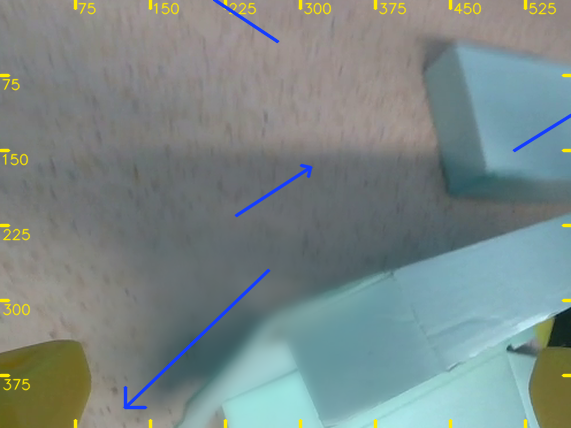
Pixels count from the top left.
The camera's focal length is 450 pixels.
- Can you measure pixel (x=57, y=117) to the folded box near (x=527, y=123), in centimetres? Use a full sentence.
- Taking depth into account, pixel (x=57, y=117) and the folded box near (x=527, y=123) are 30.5 centimetres apart.
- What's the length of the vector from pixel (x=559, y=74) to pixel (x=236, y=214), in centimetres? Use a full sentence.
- Taking depth into account, pixel (x=559, y=74) and pixel (x=236, y=214) are 28.3 centimetres apart.
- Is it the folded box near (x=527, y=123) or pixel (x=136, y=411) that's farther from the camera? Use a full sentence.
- Measured from the camera, the farther of the folded box near (x=527, y=123) and pixel (x=136, y=411) is the folded box near (x=527, y=123).
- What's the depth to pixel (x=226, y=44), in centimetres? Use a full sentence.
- The estimated depth of pixel (x=226, y=44) from the camera is 28.8 centimetres.
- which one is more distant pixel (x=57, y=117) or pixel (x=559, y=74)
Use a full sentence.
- Depth comparison of pixel (x=57, y=117) and pixel (x=559, y=74): the farther is pixel (x=559, y=74).
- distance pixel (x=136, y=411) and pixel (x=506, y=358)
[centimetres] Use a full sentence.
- Measured in 3D, the distance from pixel (x=136, y=411) to pixel (x=506, y=358) is 22.8 centimetres.
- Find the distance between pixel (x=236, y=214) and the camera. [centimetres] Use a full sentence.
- Seen from the camera, pixel (x=236, y=214) lies at a depth of 25.9 centimetres.
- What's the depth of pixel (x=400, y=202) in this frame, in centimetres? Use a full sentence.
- The depth at pixel (x=400, y=202) is 30.4 centimetres.
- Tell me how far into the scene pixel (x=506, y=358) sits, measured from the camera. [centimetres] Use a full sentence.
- The z-distance from the camera to pixel (x=506, y=358) is 29.0 centimetres.
